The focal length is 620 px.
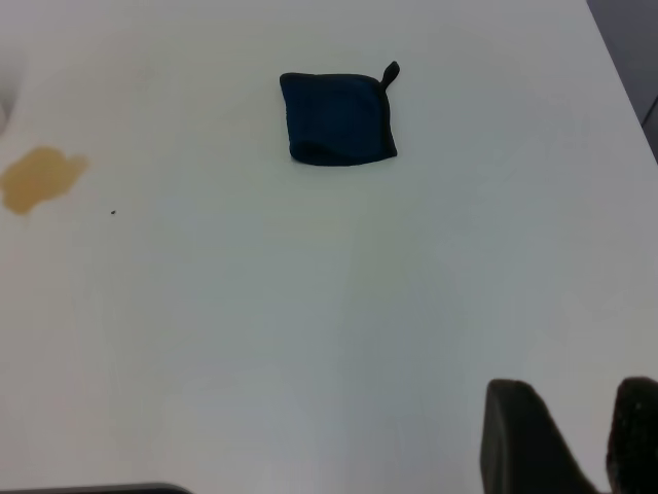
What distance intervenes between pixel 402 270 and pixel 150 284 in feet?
0.716

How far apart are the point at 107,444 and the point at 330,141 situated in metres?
0.335

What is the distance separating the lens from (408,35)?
71.5 centimetres

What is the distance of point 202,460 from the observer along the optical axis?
460mm

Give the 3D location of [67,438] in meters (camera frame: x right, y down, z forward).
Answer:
(-0.190, 0.139, 0.469)

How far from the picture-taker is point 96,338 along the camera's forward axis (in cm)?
51.3

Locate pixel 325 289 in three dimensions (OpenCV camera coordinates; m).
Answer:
(0.002, 0.032, 0.537)

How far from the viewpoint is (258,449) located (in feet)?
1.524

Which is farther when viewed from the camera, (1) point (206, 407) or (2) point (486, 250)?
(2) point (486, 250)

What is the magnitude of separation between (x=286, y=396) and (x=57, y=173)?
319 millimetres

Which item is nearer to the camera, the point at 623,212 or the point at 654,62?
the point at 623,212

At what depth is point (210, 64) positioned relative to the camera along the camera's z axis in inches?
27.14

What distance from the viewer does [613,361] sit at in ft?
1.645

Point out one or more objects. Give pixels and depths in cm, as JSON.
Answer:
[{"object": "rag", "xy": [339, 117], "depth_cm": 63.1}]

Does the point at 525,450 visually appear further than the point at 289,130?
No

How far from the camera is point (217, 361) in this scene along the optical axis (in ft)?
1.646

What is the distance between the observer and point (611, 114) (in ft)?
2.121

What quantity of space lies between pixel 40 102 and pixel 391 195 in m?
0.378
